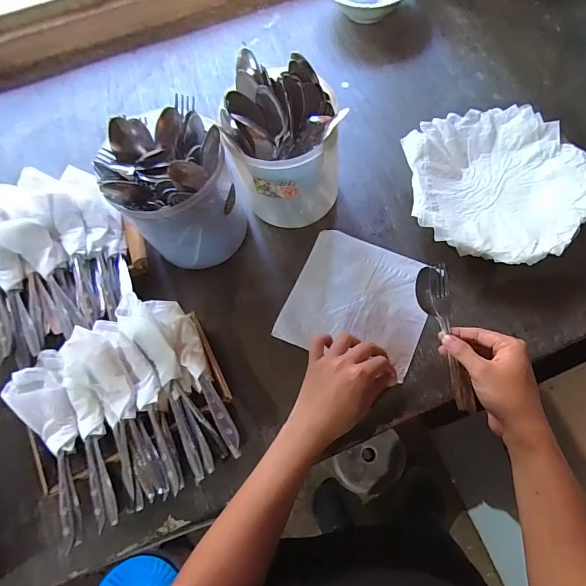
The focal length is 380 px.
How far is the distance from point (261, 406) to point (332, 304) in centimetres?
16.0

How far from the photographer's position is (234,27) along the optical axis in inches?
29.97

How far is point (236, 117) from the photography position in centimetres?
46.1

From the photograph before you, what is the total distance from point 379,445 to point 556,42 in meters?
1.048

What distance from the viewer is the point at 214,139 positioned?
17.70 inches

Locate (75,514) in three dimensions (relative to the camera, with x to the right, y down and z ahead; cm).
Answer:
(-23.2, 24.3, 42.3)

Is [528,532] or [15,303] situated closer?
[528,532]

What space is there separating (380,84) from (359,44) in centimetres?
10.1

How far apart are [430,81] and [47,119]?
0.623m

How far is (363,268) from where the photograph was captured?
529mm

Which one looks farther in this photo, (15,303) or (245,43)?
(245,43)

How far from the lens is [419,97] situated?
64.6 centimetres

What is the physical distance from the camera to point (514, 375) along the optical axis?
348 mm

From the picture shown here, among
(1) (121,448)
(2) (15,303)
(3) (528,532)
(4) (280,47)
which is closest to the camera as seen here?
(3) (528,532)

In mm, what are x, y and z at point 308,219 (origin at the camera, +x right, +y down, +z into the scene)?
(28, -104, 575)

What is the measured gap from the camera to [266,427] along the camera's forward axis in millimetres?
460

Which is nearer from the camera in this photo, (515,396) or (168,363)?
(515,396)

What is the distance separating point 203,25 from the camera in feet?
2.494

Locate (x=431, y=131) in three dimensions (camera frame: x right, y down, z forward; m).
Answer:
(0.201, -0.227, 0.555)

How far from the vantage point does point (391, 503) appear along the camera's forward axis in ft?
4.266

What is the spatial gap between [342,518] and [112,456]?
43.55 inches

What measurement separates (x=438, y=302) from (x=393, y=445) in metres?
0.865

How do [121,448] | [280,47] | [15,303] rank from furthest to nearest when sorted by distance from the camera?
[280,47] > [15,303] > [121,448]
